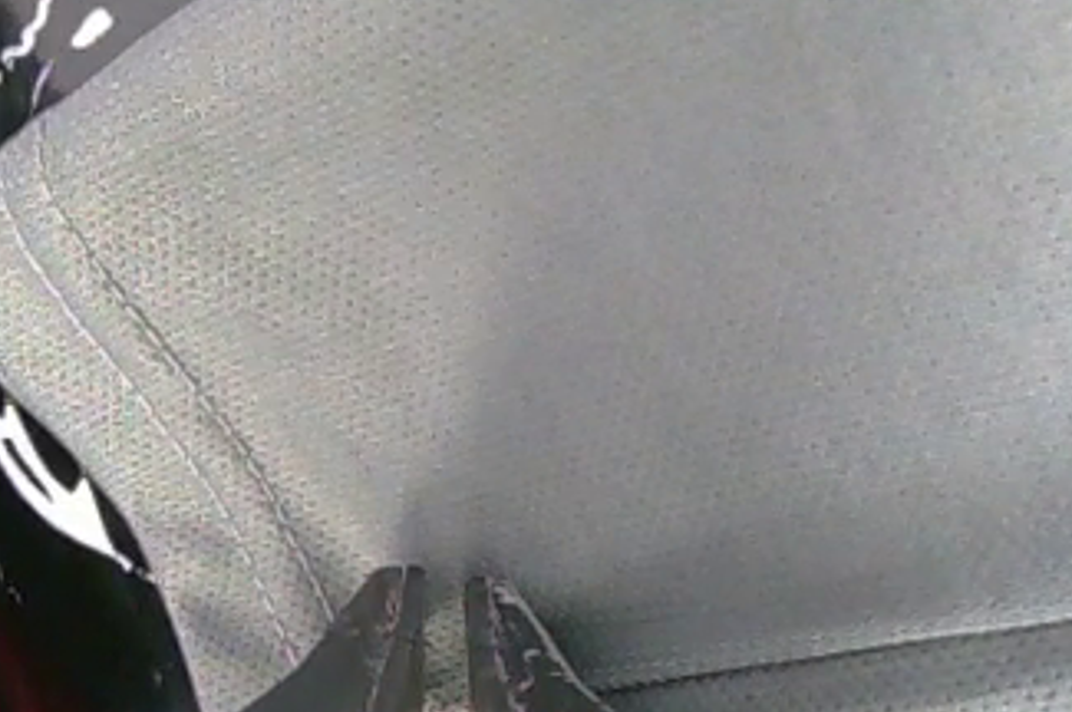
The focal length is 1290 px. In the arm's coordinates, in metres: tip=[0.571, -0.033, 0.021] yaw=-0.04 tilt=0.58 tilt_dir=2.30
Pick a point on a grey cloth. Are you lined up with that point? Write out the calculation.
Grey cloth: at (869, 169)
Spot straight below the gripper: (443, 603)
Offset right in the picture ≈ 0.040 m
Offset up in the picture ≈ 0.057 m
Picture right, in the arm's axes = (cos(yaw), sin(yaw)) = (cos(-0.04), sin(-0.04)) = (0.999, -0.040)
Picture up, in the arm's axes = (-sin(yaw), cos(yaw)) = (0.040, 0.999)
Move = offset right × picture right + offset up × picture up = 0.040 × (0.999, -0.040) + 0.057 × (0.040, 0.999) = (0.042, 0.055) m
Target = tip + move = (0.571, -0.033) + (0.042, 0.055) = (0.613, 0.022) m
Distance to move = √(0.042² + 0.055²) = 0.069 m
Lined up (within 0.02 m)? 0.069 ≥ 0.02, so no
